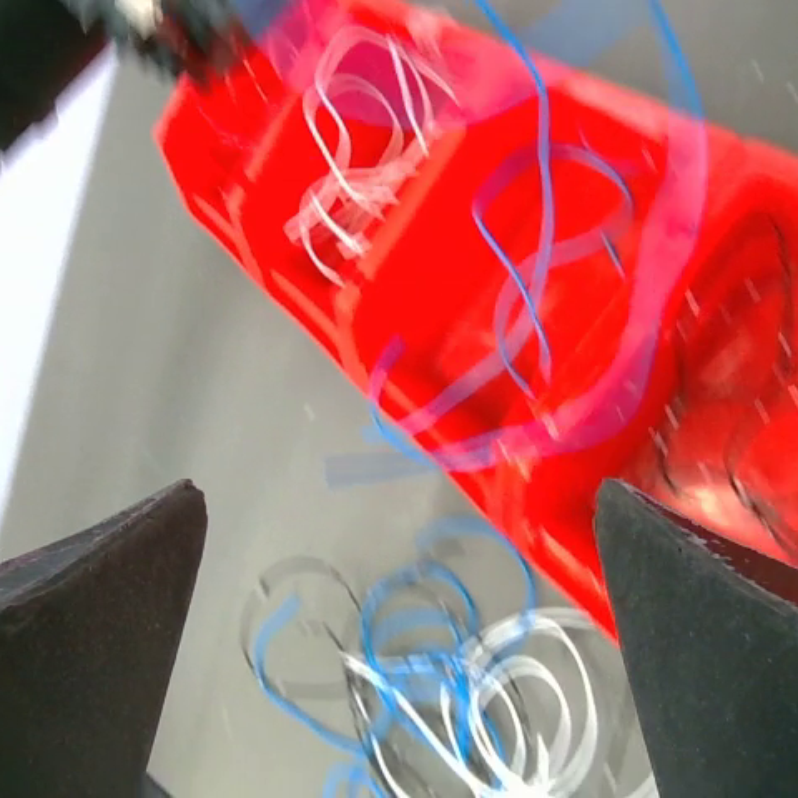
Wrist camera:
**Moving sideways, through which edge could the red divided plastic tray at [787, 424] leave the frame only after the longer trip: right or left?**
Left

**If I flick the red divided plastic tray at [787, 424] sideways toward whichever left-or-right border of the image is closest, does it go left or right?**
Right

